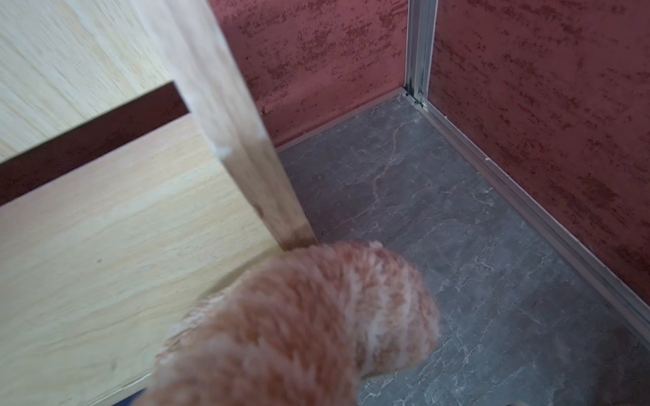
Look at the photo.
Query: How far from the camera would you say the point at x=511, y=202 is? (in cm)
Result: About 39.6 centimetres
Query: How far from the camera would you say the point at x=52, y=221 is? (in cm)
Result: About 16.6 centimetres
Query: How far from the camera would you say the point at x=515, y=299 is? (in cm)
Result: About 32.8 centimetres
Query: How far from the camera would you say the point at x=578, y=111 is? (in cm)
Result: About 32.9 centimetres
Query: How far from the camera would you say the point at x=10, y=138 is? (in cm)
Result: About 15.0 centimetres
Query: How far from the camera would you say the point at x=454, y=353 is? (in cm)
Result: About 31.1 centimetres
